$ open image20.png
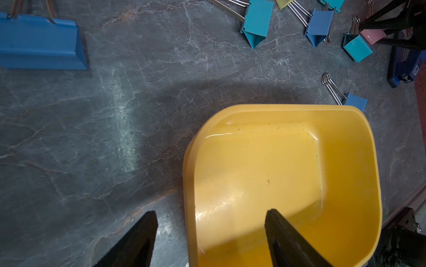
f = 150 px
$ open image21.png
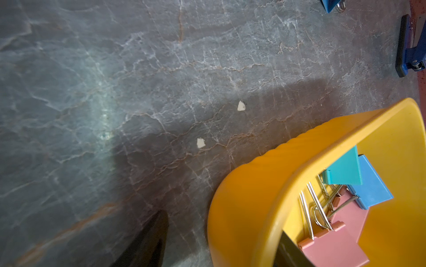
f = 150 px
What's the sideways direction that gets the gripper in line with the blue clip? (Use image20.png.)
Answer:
Left.
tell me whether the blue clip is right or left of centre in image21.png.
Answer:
Right.
